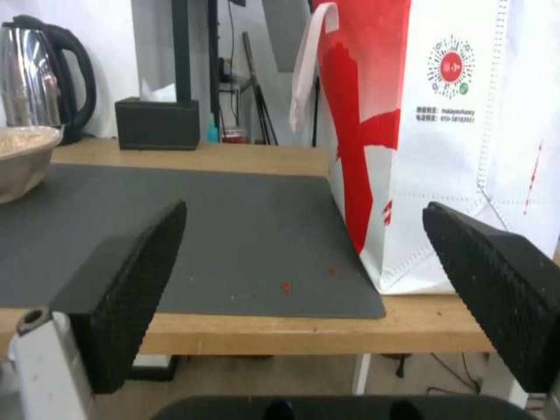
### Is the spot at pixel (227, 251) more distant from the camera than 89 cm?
no

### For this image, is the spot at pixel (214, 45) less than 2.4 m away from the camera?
yes

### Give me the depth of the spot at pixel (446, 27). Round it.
Roughly 0.27 m from the viewpoint.

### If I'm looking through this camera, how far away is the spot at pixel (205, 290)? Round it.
Roughly 0.32 m from the viewpoint.

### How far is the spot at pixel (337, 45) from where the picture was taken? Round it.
I'd estimate 0.33 m.

